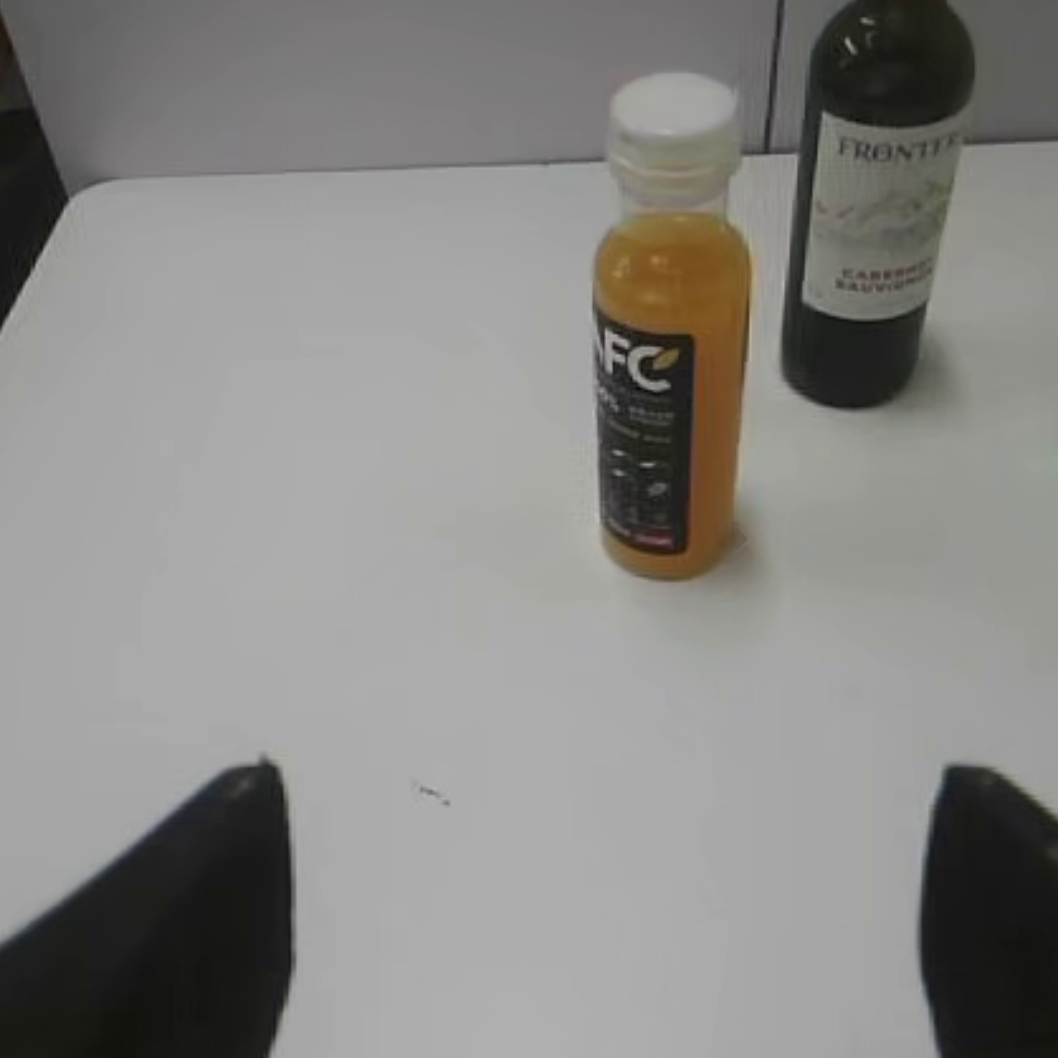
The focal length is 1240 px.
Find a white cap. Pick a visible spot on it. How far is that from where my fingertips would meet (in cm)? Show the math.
Where the fingertips would meet: pixel (602, 864), depth ≈ 12.0 cm
White cap: pixel (674, 125), depth ≈ 34.8 cm
Forward = object depth - fingertip depth = 34.8 - 12.0 = 22.8 cm
Right of the fingertips ≈ 2.4 cm
Down from the fingertips ≈ -14.5 cm
Total distance = sqrt(forward^2 + right^2 + down^2) = sqrt(22.8^2 + 2.4^2 + (-14.5)^2) = 27.1 cm
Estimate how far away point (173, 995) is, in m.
0.091
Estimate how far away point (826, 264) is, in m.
0.491
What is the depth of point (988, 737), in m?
0.424
